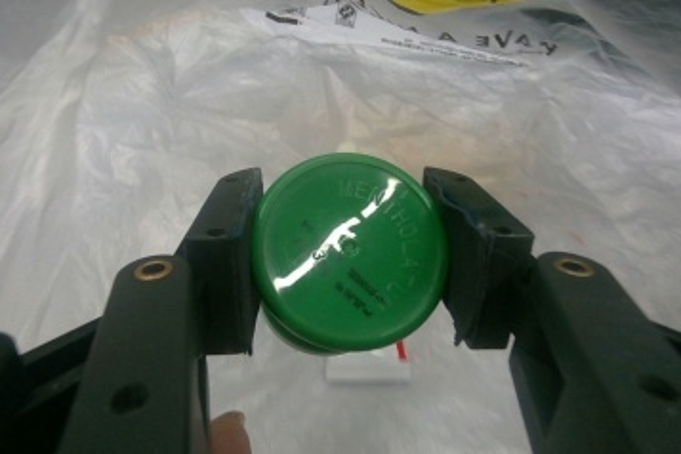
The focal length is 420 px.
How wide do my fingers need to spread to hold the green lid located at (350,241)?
About 3.6 cm
